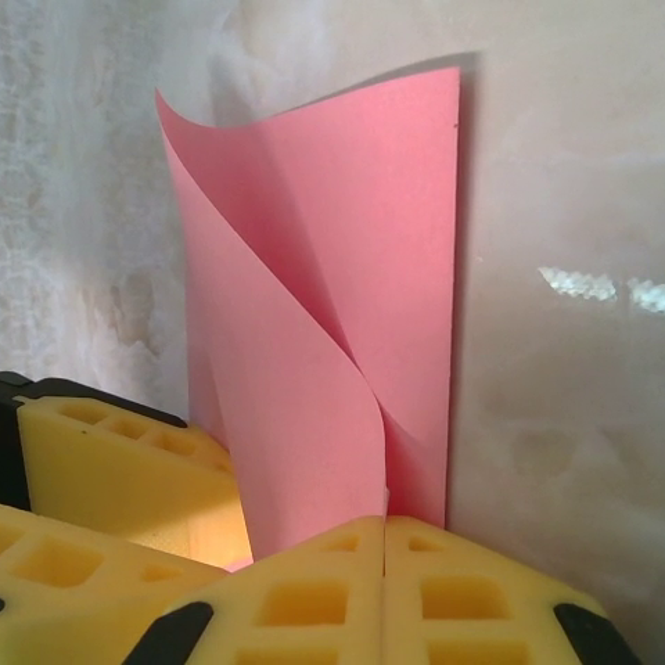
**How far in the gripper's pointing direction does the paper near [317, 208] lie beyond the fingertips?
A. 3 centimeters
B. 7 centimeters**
A

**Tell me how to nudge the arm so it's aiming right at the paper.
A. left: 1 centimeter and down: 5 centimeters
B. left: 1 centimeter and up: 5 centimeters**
B

